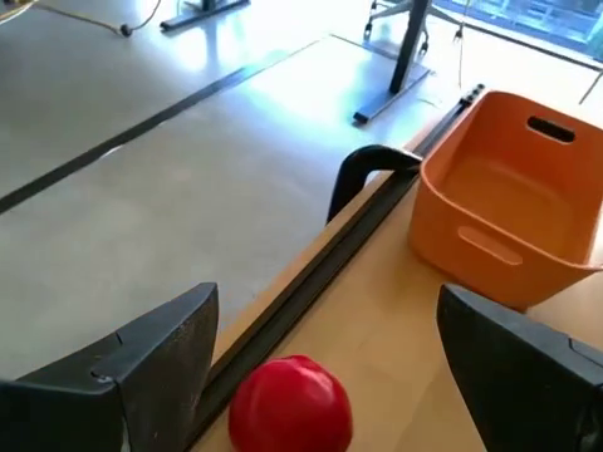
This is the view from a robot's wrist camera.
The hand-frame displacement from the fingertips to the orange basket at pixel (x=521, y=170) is 22.9 cm to the right, 3.0 cm down and 32.9 cm forward.
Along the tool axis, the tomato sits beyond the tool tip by 7.0 cm.
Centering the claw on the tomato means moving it 1.3 cm to the left and 10.2 cm down.
